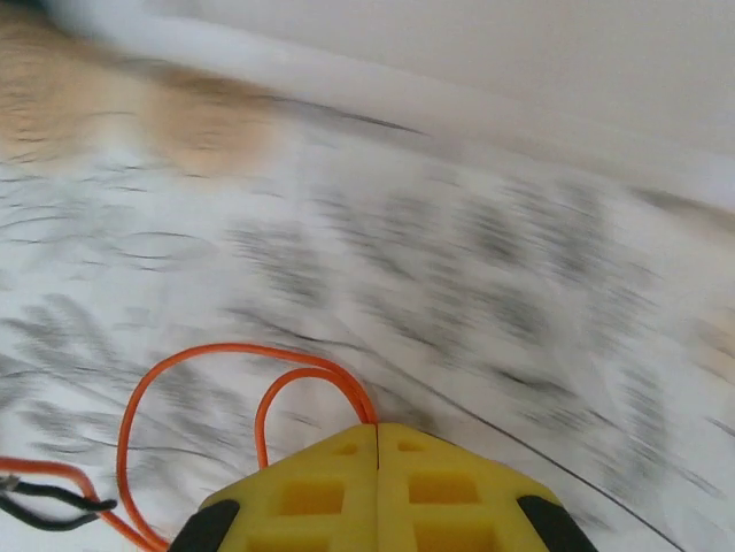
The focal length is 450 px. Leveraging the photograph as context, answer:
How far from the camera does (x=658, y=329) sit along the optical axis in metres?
0.09

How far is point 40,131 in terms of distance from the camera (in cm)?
9.8

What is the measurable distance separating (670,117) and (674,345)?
0.151 ft

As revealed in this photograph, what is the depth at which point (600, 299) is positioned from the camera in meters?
0.09

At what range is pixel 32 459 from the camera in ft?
0.34

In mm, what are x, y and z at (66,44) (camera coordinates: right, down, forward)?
(-66, -50, 96)

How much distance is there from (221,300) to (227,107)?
0.135 feet

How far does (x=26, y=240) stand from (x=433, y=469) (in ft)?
0.33

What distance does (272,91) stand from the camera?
0.09 metres

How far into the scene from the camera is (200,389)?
9.9cm

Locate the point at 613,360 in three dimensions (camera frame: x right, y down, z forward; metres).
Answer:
(0.051, 0.018, 0.093)

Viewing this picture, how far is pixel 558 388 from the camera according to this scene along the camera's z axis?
0.308 feet

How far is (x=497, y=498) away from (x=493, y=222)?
5.2 cm

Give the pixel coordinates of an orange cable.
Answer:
(207, 349)

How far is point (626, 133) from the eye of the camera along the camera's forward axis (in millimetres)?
89
